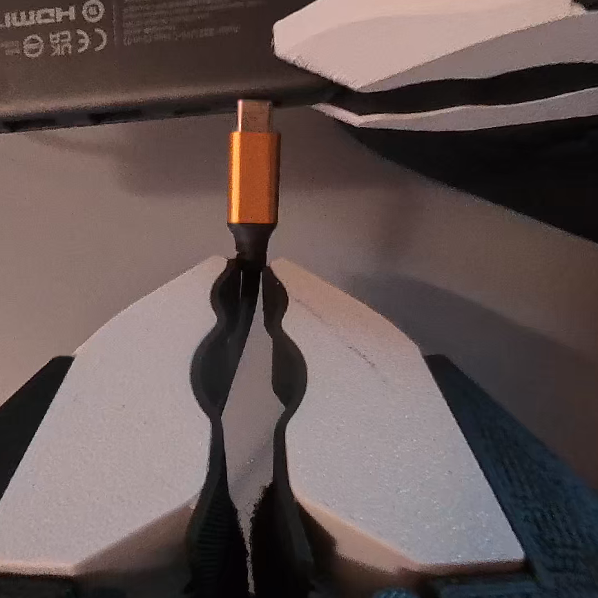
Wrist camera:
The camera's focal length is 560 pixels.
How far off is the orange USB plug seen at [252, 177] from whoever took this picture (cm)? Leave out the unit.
12.5
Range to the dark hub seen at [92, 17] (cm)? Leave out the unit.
12.4
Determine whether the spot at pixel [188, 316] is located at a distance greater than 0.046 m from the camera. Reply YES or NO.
YES
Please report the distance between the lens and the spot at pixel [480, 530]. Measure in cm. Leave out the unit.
6.9
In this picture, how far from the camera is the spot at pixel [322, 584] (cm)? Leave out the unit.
7.3
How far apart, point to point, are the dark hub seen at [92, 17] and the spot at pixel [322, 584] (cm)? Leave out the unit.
12.4
